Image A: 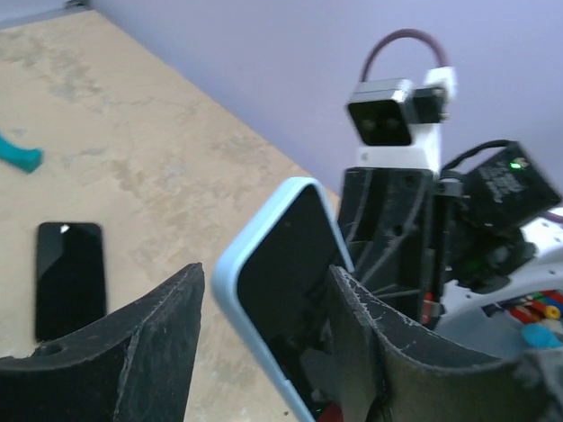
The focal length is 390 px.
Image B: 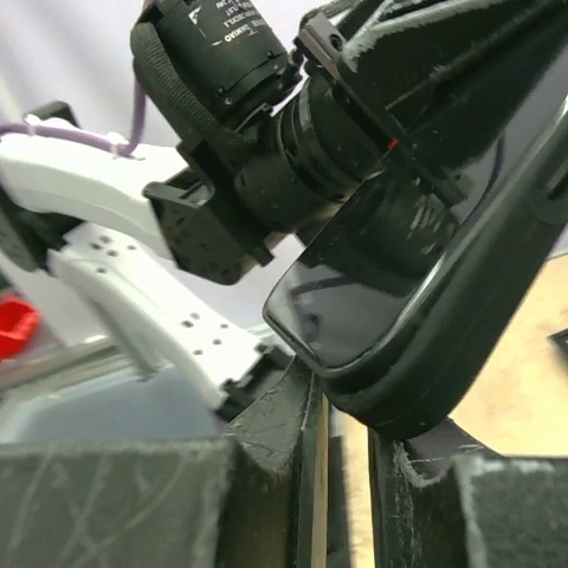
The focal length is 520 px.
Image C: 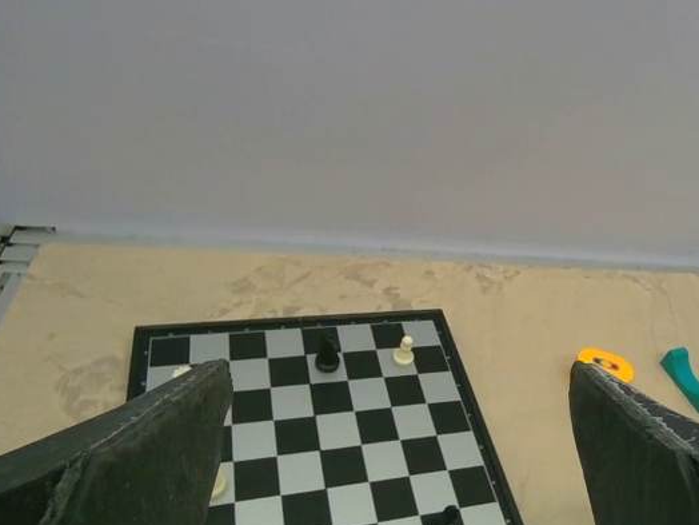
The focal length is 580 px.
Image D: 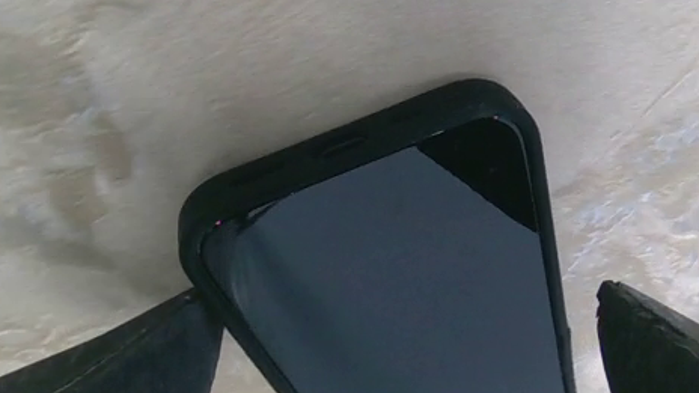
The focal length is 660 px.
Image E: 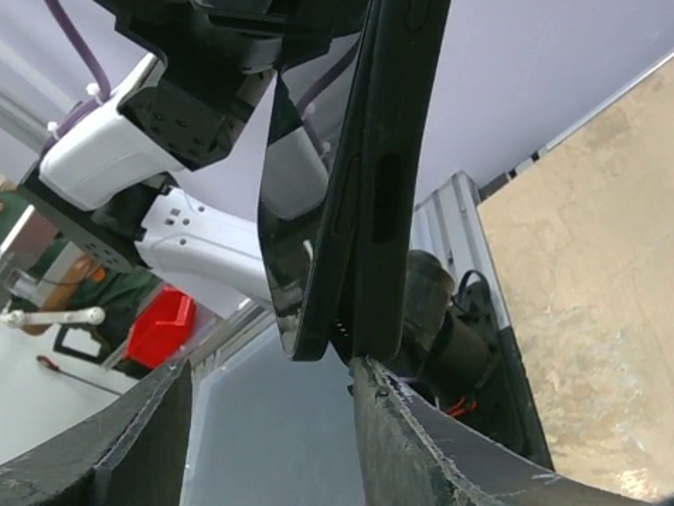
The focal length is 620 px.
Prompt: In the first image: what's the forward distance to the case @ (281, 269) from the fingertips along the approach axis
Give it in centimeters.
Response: Approx. 0.8 centimeters.

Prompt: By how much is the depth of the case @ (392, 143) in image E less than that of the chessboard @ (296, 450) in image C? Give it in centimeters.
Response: 37.7 centimeters.

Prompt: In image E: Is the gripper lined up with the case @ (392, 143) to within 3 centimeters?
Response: No.

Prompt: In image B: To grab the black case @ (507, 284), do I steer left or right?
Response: Right.

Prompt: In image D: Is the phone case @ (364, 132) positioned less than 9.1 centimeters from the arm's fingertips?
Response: Yes.

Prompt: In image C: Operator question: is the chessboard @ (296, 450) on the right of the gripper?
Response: No.

